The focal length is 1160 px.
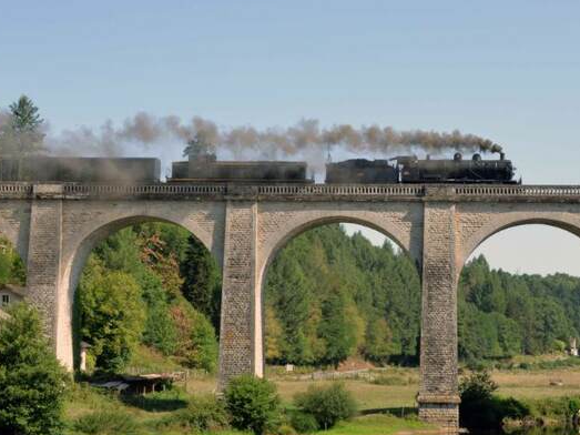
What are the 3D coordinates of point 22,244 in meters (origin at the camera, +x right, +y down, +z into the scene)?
(-12.68, 1.29, 55.38)

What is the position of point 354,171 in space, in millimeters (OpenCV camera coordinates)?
(3081, -2204, 55684)

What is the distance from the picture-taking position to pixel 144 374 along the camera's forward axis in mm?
64171

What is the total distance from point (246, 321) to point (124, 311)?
1504cm

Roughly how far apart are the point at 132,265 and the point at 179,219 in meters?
25.5

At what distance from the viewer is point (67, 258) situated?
55225 millimetres

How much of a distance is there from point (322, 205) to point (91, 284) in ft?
59.1

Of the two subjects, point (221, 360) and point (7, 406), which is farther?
point (221, 360)

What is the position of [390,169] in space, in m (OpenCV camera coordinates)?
(4.83, -2.31, 55.63)

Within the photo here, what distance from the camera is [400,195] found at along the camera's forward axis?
53661 millimetres

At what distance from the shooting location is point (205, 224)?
54.7 m

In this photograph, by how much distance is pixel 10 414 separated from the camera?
133 ft

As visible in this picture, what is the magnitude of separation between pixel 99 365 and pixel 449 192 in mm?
23650

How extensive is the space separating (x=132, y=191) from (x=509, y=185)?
1760 centimetres

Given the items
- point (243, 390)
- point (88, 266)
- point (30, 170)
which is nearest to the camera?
point (243, 390)

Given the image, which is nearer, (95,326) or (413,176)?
(413,176)

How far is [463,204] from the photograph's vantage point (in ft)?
176

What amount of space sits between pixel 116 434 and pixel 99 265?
31937 millimetres

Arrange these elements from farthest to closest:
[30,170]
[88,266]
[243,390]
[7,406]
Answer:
[88,266] > [30,170] > [243,390] > [7,406]

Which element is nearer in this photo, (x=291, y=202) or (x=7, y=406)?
(x=7, y=406)

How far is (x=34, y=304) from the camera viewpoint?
54086mm

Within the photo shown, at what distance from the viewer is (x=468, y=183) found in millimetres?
54340

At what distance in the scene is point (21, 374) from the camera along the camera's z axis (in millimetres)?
40714
